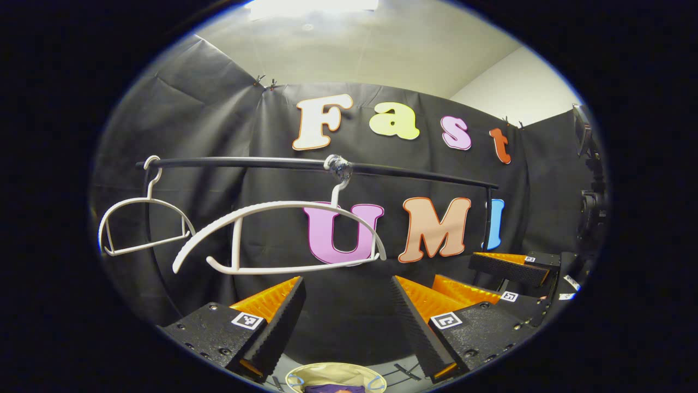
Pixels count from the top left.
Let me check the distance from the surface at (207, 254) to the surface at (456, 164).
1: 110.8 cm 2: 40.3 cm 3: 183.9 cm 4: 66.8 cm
1
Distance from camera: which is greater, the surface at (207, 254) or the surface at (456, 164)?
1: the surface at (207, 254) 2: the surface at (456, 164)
2
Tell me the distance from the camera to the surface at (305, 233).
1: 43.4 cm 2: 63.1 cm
2
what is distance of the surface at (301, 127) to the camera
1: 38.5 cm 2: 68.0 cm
2
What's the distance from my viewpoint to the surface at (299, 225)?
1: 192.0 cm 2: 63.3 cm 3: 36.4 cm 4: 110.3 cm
2
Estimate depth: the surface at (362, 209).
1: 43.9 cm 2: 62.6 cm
2
